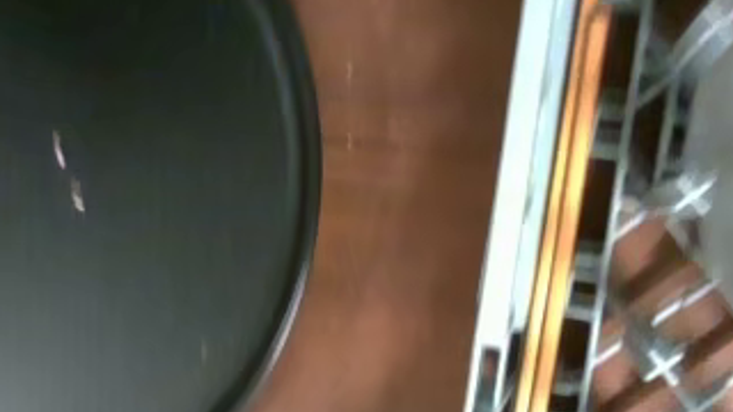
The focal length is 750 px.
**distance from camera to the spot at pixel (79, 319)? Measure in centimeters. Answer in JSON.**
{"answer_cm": 37.7}

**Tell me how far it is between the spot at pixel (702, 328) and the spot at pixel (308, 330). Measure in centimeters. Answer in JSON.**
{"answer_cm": 17.7}

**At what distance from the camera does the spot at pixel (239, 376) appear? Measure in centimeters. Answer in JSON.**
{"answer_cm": 35.4}

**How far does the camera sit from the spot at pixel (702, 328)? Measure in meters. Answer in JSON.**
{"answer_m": 0.306}

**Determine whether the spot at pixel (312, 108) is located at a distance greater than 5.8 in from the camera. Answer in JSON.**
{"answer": true}

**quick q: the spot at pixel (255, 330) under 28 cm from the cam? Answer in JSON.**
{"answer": false}

